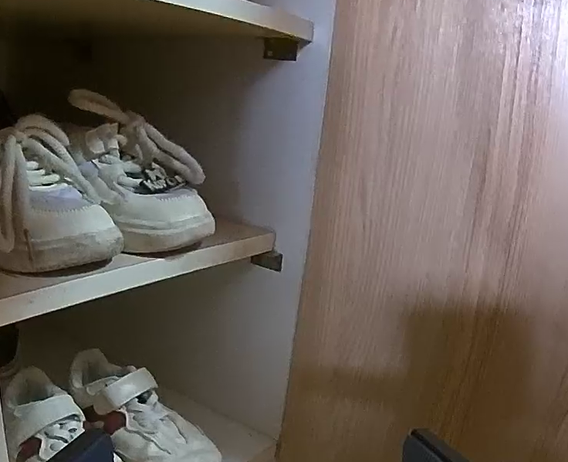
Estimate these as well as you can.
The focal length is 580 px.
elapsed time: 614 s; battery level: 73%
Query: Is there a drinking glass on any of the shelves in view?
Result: No, none is visible.
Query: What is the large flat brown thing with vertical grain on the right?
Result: A wooden cabinet door
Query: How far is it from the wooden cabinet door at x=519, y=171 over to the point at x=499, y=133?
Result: around 29 mm
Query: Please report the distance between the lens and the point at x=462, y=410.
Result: around 398 mm
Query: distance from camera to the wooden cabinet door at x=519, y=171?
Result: around 358 mm
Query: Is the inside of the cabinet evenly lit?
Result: No, the back of the cabinet is in shadow while the front edges are brighter.
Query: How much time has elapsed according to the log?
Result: The elapsed time is 614 s.
